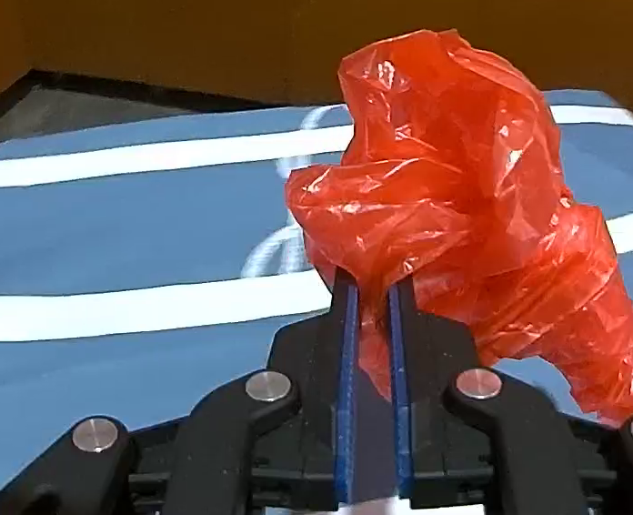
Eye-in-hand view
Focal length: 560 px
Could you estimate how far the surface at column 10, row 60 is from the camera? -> About 1251 millimeters from the camera.
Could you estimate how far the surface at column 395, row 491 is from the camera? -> About 214 millimeters from the camera.
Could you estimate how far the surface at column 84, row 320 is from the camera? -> About 273 millimeters from the camera.
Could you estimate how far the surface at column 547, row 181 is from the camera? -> About 119 millimeters from the camera.
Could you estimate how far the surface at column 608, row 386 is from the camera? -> About 141 millimeters from the camera.
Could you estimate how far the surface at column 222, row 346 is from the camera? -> About 266 millimeters from the camera.
